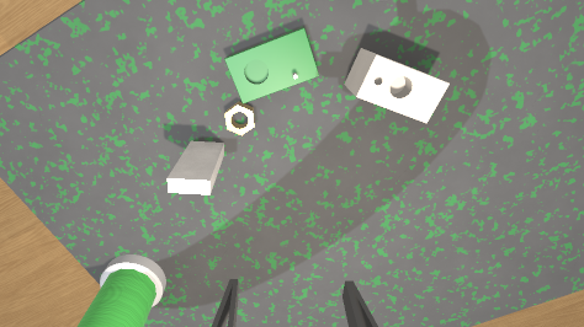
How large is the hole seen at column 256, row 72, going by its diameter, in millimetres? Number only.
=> 26
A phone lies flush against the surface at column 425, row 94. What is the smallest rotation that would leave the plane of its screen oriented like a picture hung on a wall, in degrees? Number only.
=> 90
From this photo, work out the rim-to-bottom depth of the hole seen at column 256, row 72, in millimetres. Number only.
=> 7
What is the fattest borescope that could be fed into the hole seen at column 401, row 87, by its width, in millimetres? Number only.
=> 21
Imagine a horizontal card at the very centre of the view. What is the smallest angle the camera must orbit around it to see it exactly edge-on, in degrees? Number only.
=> 65
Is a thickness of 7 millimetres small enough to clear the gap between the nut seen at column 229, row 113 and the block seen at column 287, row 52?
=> No
